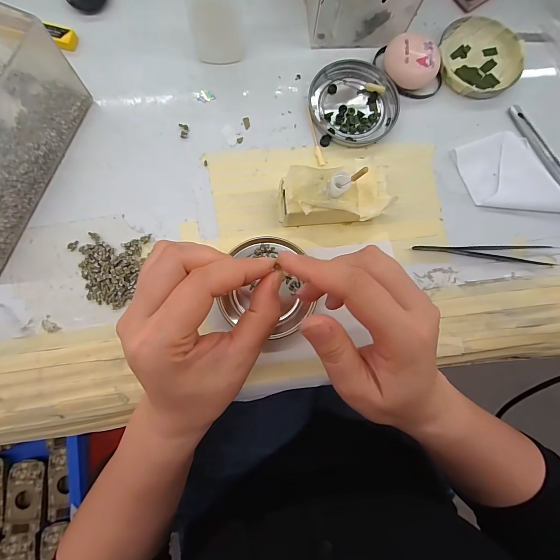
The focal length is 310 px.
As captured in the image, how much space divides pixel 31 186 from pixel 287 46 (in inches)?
9.81

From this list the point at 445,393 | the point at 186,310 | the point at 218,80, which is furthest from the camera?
the point at 218,80

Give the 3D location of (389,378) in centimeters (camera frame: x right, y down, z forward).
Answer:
(5.9, 5.3, 16.6)

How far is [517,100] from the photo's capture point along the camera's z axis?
291 millimetres

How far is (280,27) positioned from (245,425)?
406mm

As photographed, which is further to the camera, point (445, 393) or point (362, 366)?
point (445, 393)

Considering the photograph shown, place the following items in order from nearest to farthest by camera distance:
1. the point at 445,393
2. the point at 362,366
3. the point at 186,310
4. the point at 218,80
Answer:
the point at 186,310 < the point at 362,366 < the point at 445,393 < the point at 218,80

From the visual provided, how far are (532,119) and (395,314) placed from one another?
277 millimetres

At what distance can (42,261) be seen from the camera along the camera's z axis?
24.7cm

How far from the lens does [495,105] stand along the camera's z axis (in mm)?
292

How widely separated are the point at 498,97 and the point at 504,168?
0.244 ft

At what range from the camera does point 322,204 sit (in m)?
0.232

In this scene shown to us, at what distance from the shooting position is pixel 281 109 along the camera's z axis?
278 mm

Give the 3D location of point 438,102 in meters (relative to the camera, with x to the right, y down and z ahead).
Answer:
(0.147, -0.165, 0.289)

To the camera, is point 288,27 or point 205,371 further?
point 288,27

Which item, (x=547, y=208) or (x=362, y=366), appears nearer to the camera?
(x=362, y=366)

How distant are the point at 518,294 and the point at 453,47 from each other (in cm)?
24.0

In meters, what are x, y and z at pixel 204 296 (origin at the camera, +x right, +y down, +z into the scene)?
(-0.037, 0.008, 0.152)

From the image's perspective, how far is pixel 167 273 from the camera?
157 millimetres

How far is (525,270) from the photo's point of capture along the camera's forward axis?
10.55 inches

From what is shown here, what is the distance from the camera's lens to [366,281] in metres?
0.158

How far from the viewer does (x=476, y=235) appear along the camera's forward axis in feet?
0.893

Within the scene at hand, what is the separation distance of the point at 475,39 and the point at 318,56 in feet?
0.503
